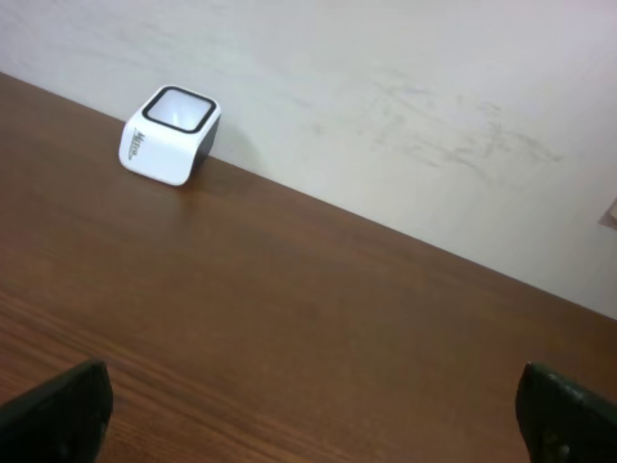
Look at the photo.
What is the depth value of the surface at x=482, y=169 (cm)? Approx. 57.5 centimeters.
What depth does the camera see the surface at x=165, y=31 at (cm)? Approx. 58.2 centimeters.
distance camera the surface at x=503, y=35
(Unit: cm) Approx. 50.4 centimeters.
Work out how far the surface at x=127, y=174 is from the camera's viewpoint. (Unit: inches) Approx. 20.0 inches.
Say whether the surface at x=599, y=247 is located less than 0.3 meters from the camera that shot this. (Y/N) N.
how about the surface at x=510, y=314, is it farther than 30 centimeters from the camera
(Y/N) Y.
